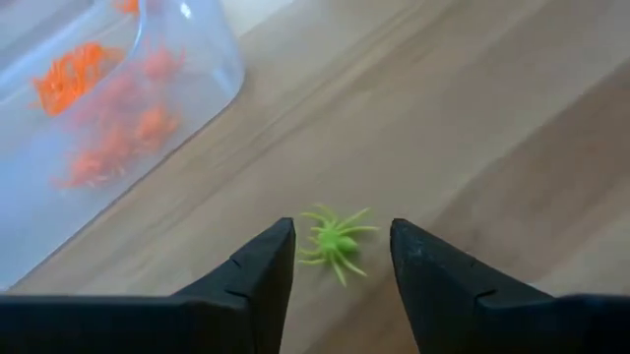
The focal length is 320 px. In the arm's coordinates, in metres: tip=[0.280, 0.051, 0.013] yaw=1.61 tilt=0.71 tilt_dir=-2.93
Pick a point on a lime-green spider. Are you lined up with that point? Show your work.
Lime-green spider: at (336, 244)
Going straight down, the gripper lands at: (350, 245)
Gap right in the image ≈ -0.006 m
Gap up in the image ≈ 0.001 m
Image right, in the arm's axes = (cos(yaw), sin(yaw)) = (cos(1.61), sin(1.61)) = (-0.039, 0.999)
Image up, in the arm's axes = (-sin(yaw), cos(yaw)) = (-0.999, -0.039)
Move = gap right · image right + gap up · image up = -0.006 · (-0.039, 0.999) + 0.001 · (-0.999, -0.039) = (-0.001, -0.006) m
New position = tip + move = (0.280, 0.051) + (-0.001, -0.006) = (0.279, 0.045) m
Length of the move = √((-0.001)² + (-0.006)²) = 0.006 m
Lined up (within 0.02 m)? 0.006 < 0.02, so yes
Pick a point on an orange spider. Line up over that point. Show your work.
Orange spider: at (158, 124)
Going straight down, the gripper lands at: (350, 245)
Gap right in the image ≈ -0.097 m
Gap up in the image ≈ 0.065 m
Image right, in the arm's axes = (cos(yaw), sin(yaw)) = (cos(1.61), sin(1.61)) = (-0.039, 0.999)
Image up, in the arm's axes = (-sin(yaw), cos(yaw)) = (-0.999, -0.039)
Move = gap right · image right + gap up · image up = -0.097 · (-0.039, 0.999) + 0.065 · (-0.999, -0.039) = (-0.061, -0.099) m
New position = tip + move = (0.280, 0.051) + (-0.061, -0.099) = (0.219, -0.048) m
Length of the move = √((-0.061)² + (-0.099)²) = 0.116 m
Lined up before the move (within 0.02 m)? 0.116 ≥ 0.02, so no
